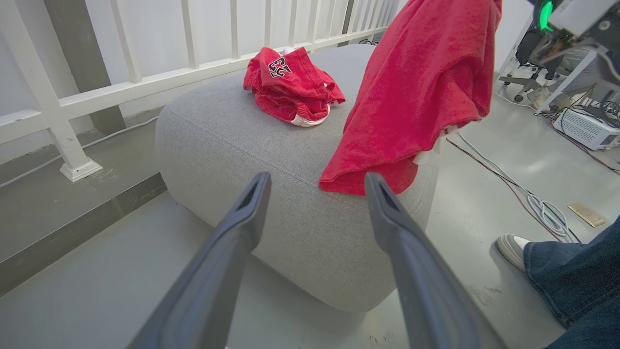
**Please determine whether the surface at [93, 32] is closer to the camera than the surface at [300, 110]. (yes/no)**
No.

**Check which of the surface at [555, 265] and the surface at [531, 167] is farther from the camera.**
The surface at [531, 167].

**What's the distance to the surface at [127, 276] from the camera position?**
Roughly 0.492 meters.

